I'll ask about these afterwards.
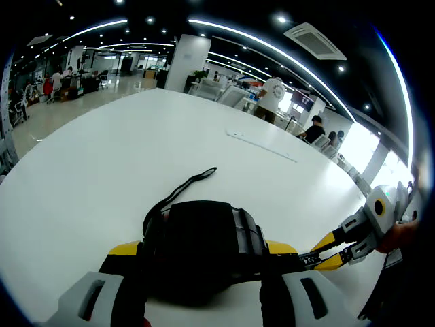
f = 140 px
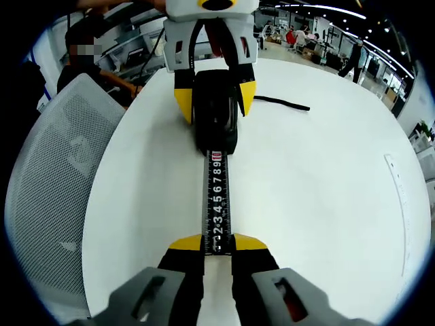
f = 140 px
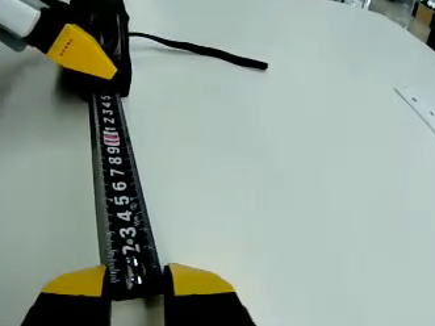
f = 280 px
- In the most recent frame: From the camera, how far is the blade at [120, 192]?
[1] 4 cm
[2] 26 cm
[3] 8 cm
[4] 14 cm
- 4
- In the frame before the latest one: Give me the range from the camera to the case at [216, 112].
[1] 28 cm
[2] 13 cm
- 2
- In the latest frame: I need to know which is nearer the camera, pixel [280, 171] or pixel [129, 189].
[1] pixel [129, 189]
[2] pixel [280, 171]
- 1
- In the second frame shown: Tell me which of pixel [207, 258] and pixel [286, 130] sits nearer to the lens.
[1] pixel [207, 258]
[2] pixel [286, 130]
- 1
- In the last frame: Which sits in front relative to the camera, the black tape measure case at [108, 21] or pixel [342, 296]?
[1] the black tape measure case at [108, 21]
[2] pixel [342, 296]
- 2
